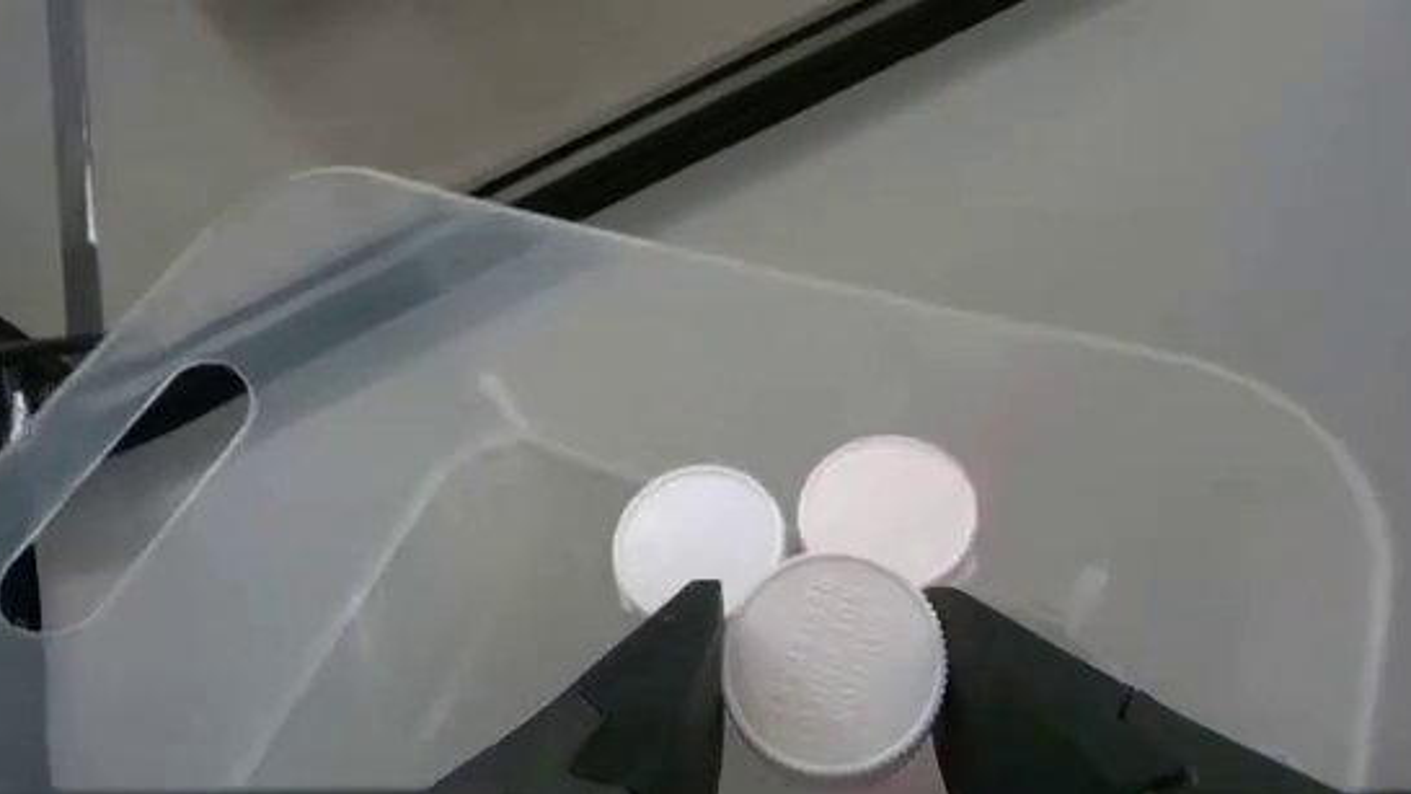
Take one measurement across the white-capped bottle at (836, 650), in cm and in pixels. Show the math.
Actual size ≈ 2.5 cm
Edge pixels: (836, 554), (836, 779)
Size in pixels = 779 - 554 = 225 px
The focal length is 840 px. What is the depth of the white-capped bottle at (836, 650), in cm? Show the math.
Distance from the camera = focal length · actual size / size in pixels = 840 · 2.5 / 225 = 9.3 cm
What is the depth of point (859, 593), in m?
0.097
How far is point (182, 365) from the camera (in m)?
0.252
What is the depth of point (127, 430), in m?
0.250
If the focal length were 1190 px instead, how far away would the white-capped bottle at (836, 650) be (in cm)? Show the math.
Distance from the camera = focal length · actual size / size in pixels = 1190 · 2.5 / 225 = 13.2 cm
